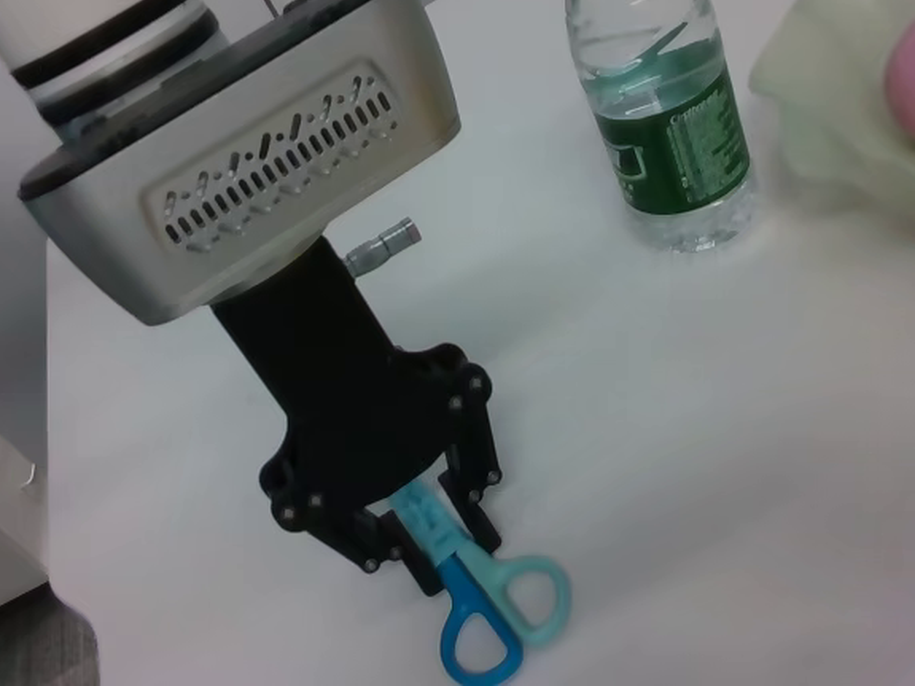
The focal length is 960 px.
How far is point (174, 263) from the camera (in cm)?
24.3
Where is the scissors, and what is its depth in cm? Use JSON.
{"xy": [487, 624], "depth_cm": 35.4}
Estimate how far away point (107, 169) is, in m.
0.227
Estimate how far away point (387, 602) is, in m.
0.379
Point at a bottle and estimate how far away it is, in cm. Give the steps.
Position in the image: (662, 96)
Edges: (587, 98), (726, 65)
Span in the image = sqrt((726 - 587)^2 + (98 - 65)^2) = 143 px
Real span ≈ 5.8 cm
Depth = focal length * real span / span in the image = 960 * 5.8 / 143 = 38.9 cm
